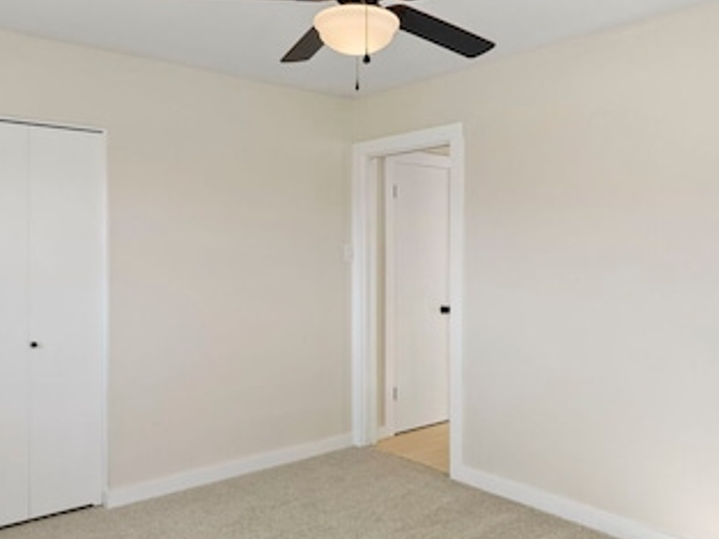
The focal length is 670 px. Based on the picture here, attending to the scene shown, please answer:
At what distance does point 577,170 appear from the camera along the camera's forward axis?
3268 mm

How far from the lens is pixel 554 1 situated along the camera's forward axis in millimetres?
2751

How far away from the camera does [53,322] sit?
130 inches

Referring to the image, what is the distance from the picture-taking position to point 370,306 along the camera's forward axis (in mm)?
4510

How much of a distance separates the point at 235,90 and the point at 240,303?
127 centimetres

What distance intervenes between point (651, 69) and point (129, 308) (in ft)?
9.21

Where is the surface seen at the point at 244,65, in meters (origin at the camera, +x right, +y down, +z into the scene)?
(-0.64, -1.14, 3.67)

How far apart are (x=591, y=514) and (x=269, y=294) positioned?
213 cm

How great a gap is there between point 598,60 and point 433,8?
93 centimetres

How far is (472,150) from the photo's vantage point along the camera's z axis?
3.73 meters

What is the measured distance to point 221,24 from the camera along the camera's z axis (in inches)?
118

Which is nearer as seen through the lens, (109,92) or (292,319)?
(109,92)

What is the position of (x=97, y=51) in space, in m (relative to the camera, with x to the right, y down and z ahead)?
(-1.35, -1.13, 3.39)

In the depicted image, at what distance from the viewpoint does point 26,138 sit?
10.5 ft

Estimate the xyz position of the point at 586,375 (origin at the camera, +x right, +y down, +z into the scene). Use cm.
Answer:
(110, 51, 325)

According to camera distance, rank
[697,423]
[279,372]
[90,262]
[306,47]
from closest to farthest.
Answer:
1. [306,47]
2. [697,423]
3. [90,262]
4. [279,372]

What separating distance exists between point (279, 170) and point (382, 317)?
125cm

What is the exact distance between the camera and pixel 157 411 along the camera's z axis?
3.65 m

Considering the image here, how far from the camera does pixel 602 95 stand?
124 inches

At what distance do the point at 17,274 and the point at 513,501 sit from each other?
2756 mm

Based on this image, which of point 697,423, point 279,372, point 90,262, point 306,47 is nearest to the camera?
point 306,47

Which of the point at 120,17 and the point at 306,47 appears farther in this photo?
the point at 120,17

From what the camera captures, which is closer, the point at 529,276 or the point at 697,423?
the point at 697,423
